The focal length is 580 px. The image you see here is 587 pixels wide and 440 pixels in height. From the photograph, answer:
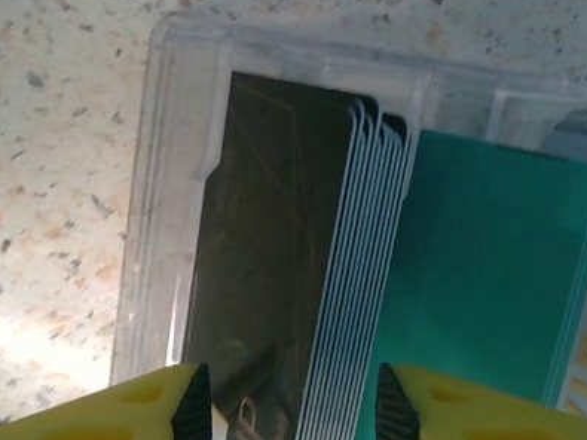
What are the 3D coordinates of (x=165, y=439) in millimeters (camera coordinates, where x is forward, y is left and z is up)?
(69, 15, -25)

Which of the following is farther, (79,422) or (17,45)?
(17,45)

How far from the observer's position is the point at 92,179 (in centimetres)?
14.4

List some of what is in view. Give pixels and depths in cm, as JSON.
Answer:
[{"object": "credit cards", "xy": [352, 247], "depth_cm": 9.6}, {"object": "dark card", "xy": [269, 201], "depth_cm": 10.5}, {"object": "teal card", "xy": [485, 260], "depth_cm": 10.7}]

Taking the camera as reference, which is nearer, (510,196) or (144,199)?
(510,196)

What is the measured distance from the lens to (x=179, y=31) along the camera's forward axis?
0.449ft

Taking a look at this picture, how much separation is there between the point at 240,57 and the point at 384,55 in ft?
0.118

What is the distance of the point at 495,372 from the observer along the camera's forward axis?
0.350 feet

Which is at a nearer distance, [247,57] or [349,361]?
[349,361]

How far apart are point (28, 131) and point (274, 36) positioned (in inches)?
2.52

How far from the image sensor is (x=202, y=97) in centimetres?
14.1

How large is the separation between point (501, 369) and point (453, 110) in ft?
0.228

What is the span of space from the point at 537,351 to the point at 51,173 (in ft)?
0.376

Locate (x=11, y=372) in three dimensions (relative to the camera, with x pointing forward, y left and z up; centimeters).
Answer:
(15.5, 7.4, -4.0)

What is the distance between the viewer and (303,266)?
98 millimetres

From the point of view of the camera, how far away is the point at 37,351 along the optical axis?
154 mm

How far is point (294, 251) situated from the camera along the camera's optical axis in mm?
100

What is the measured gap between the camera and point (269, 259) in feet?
0.345
